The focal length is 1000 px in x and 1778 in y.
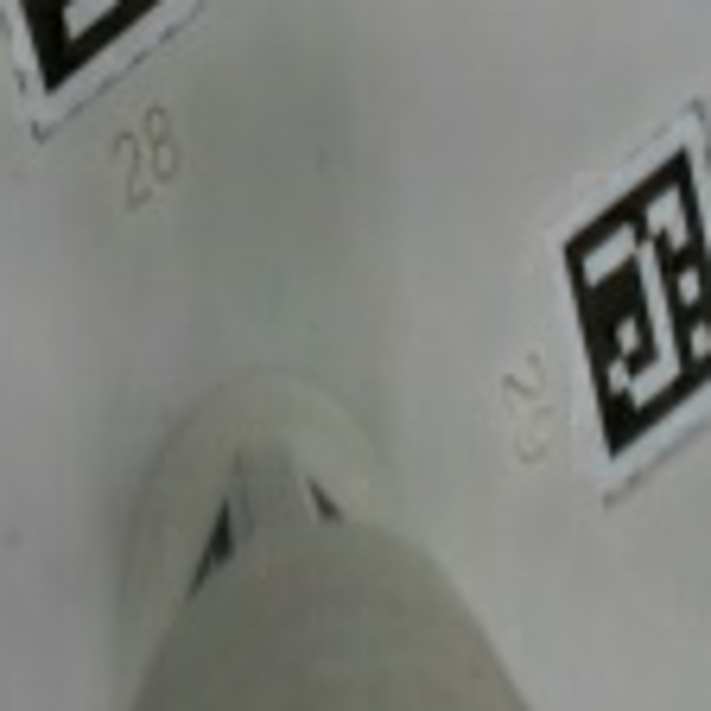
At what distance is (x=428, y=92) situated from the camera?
0.146 metres

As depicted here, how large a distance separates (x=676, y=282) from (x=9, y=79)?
0.323 feet

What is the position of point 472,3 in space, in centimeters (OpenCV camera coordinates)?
(1.7, -2.8, 14.6)

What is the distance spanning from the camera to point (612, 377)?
0.506 feet

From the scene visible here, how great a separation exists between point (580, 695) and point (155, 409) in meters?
0.070

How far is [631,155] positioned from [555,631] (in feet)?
0.137

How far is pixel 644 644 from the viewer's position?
0.520 feet

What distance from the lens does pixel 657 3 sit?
5.93 inches

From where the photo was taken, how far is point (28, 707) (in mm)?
142

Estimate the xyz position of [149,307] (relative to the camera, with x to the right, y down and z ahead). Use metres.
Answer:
(-0.029, -0.004, 0.141)

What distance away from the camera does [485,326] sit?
0.150 m

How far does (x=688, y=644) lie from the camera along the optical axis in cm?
16.0

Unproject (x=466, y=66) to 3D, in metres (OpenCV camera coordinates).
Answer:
(0.016, -0.023, 0.147)

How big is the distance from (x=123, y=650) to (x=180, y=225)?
1.39 inches

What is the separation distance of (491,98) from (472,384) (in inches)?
0.93

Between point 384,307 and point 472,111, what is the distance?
0.021 meters

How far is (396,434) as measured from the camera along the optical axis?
0.149 metres

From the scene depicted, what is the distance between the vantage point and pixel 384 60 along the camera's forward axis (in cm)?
14.4
